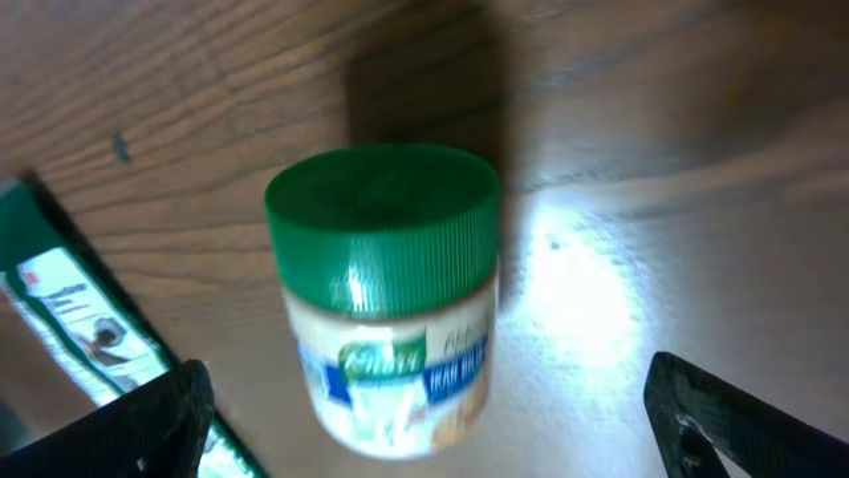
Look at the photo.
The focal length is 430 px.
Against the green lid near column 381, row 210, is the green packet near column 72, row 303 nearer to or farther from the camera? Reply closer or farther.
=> Farther.
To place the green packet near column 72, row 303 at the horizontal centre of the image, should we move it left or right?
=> Right.
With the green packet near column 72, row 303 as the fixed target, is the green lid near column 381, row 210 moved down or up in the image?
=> Down.
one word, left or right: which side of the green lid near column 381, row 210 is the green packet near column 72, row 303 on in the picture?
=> Left.
